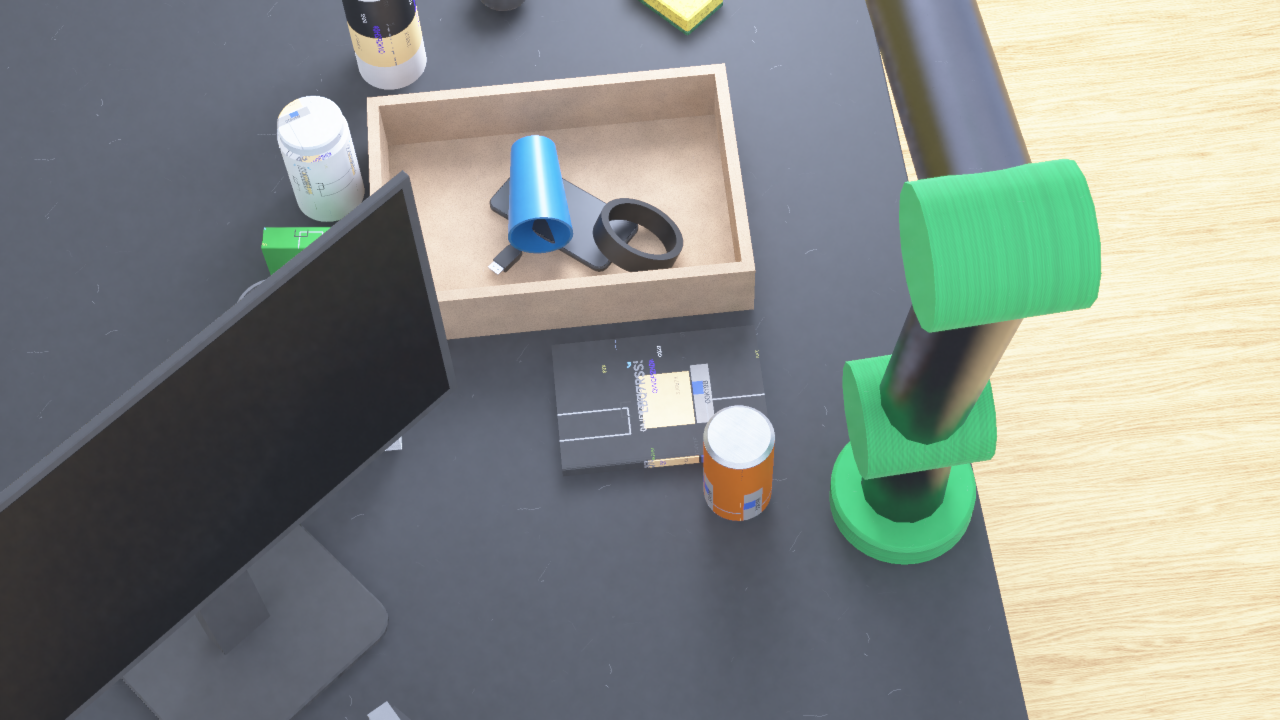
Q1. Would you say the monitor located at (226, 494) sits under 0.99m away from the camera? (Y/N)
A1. N

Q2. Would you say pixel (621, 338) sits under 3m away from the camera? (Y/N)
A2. Y

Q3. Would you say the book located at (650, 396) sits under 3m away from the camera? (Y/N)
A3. Y

